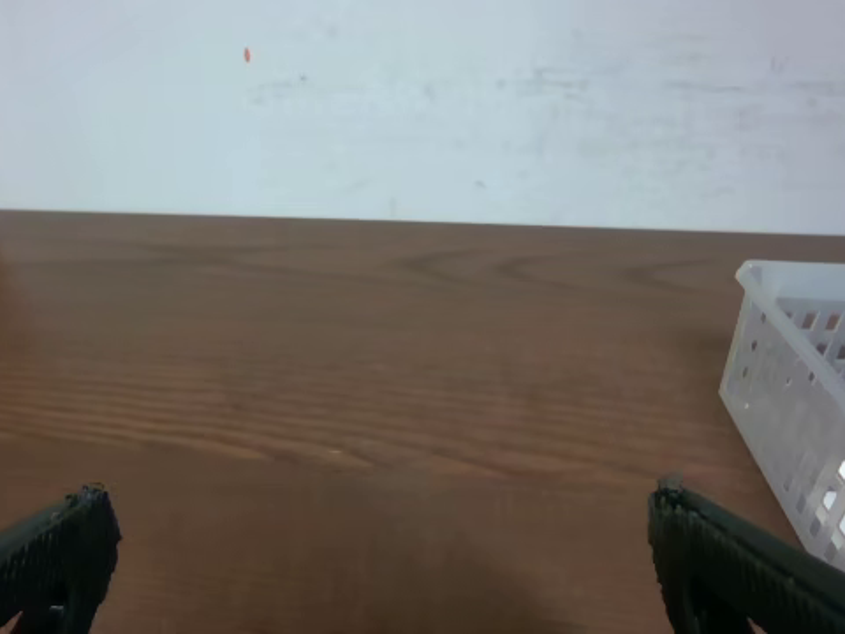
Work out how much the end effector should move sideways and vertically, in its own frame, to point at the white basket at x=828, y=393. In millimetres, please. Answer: right 200 millimetres, then down 68 millimetres
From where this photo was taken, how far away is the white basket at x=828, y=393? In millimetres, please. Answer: 250 millimetres
